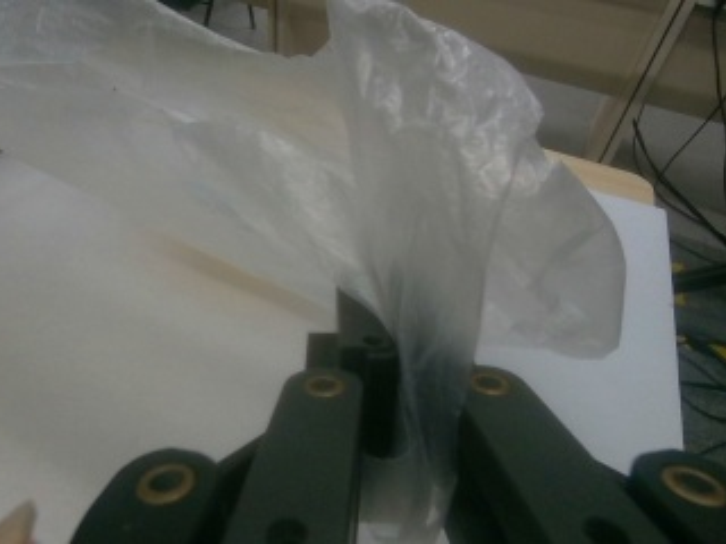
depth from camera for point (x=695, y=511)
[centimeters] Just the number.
5.3

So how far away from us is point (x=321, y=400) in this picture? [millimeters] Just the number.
70

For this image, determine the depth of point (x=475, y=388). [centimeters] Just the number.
7.4

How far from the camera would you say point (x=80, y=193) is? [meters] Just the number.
0.372

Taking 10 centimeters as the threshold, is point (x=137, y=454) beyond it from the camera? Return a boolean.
True

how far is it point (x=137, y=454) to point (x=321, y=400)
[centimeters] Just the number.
20.8

